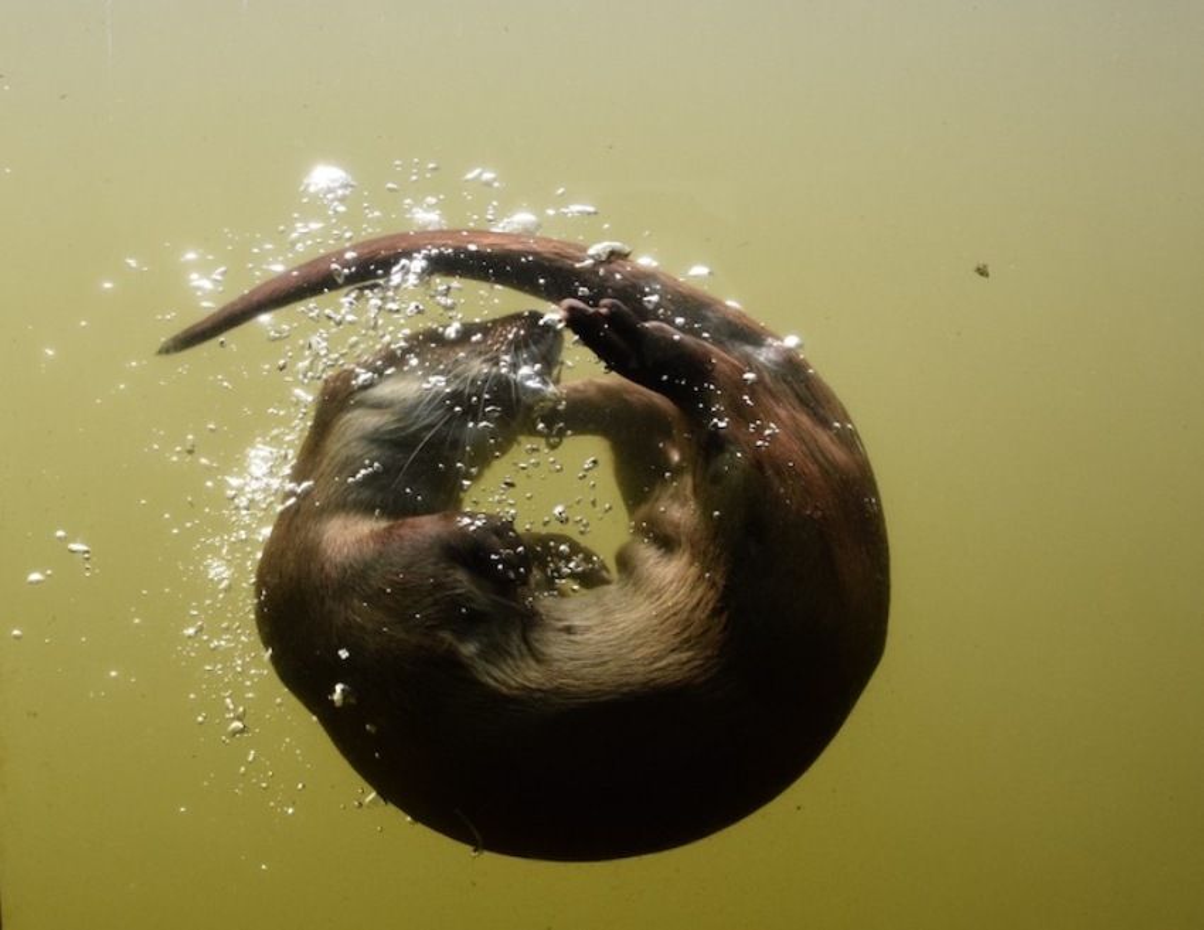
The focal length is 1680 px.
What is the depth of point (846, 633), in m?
1.11
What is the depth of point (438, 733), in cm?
107.1
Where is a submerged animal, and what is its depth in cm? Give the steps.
Position in the image: (546, 616)
Endpoints: (211, 316), (829, 735)
Size in the image = √((829 − 211)² + (735 − 316)²) = 747 px
Actual size ≈ 50.0 cm
Depth = focal length × actual size / size in the image = 1680 × 50.0 / 747 = 112.4 cm
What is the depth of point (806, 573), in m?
1.10
